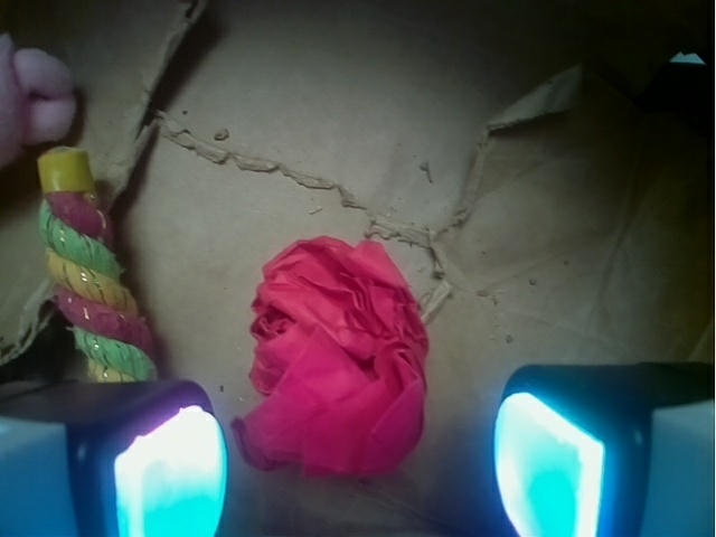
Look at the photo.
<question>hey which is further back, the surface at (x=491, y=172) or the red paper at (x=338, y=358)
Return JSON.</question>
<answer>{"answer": "surface at (x=491, y=172)"}</answer>
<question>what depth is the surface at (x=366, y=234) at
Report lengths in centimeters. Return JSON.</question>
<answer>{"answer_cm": 12.2}</answer>
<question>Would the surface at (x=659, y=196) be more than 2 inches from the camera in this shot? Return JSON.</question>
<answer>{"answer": true}</answer>
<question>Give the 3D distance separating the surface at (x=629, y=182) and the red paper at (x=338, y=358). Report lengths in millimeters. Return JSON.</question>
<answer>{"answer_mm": 113}</answer>
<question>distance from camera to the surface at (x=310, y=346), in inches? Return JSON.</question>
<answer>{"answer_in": 3.1}</answer>
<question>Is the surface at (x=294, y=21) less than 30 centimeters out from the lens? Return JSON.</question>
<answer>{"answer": true}</answer>
